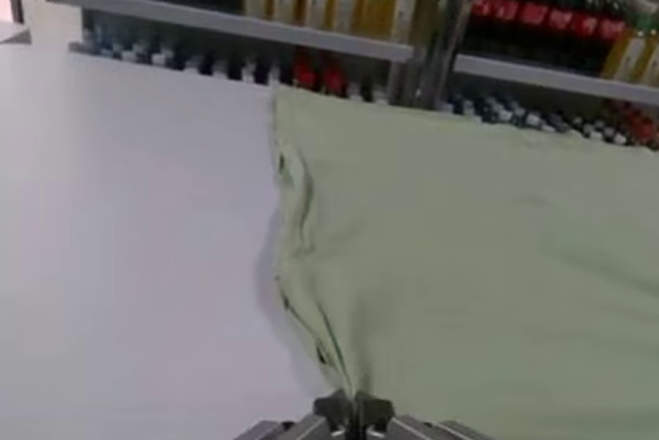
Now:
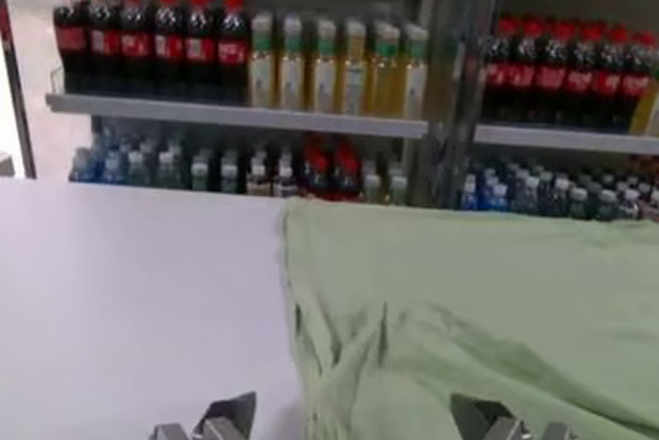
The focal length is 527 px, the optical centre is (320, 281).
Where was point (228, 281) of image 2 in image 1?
[226, 138]
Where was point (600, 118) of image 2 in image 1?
[575, 59]
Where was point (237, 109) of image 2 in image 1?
[231, 16]
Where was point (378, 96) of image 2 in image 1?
[368, 16]
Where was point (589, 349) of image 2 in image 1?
[499, 209]
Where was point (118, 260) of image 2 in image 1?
[137, 116]
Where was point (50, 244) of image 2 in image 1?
[79, 99]
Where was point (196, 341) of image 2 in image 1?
[203, 172]
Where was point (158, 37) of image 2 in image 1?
out of view
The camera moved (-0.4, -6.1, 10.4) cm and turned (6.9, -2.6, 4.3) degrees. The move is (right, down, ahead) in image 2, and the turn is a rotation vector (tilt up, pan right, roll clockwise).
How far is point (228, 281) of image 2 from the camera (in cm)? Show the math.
Match in image 1: (226, 138)
Lens distortion: small
Corrected for the turn = (226, 138) rotated by (-6.9, 2.6, -4.3) degrees = (245, 211)
Shift in y = 211 − 281 = -70 px
Pixels from centre = 211 − 281 = -70 px
Depth = (focal length × move down − pixels from centre × move ahead) ÷ shift = (527 × (-6.1) − (-70) × 10.4) ÷ (-70) = (-3214.7 − (-728)) ÷ (-70) = -2486.7 ÷ (-70) = 35.5 cm
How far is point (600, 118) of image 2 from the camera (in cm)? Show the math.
Match in image 1: (575, 59)
Lens distortion: small
Corrected for the turn = (575, 59) rotated by (-6.9, 2.6, -4.3) degrees = (578, 108)
Shift in x = 578 − 600 = -22 px
Pixels from centre = 578 − 320 = 258 px
Depth = (focal length × move right − pixels from centre × move ahead) ÷ shift = (527 × (-0.4) − 258 × 10.4) ÷ (-22) = (-210.8 − 2683.2) ÷ (-22) = -2894 ÷ (-22) = 131.5 cm
